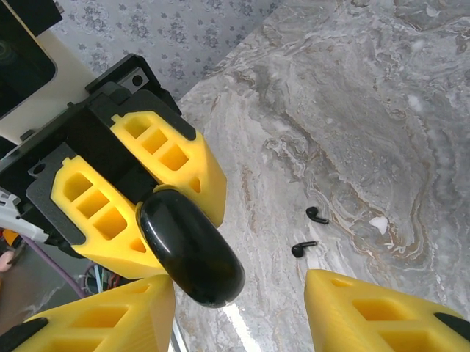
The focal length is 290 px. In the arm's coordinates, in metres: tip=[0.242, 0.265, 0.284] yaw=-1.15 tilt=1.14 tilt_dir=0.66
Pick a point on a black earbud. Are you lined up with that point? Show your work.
Black earbud: at (297, 249)
Where the gripper would land, going straight down: (239, 284)
Error right in the image ≈ -0.049 m (measured in the arm's xy plane; from this camera angle, the point appears right of the landing spot)
Error up in the image ≈ 0.108 m
Image right, in the arm's axes = (cos(yaw), sin(yaw)) = (cos(-1.15), sin(-1.15)) = (0.408, -0.913)
Image up, in the arm's axes = (-sin(yaw), cos(yaw)) = (0.913, 0.408)
Move = error right × image right + error up × image up = -0.049 × (0.408, -0.913) + 0.108 × (0.913, 0.408) = (0.079, 0.089) m
Goal = tip + move = (0.242, 0.265) + (0.079, 0.089) = (0.321, 0.354) m
Distance to move = √(0.079² + 0.089²) = 0.119 m
Lined up (within 0.02 m)? 0.119 ≥ 0.02, so no
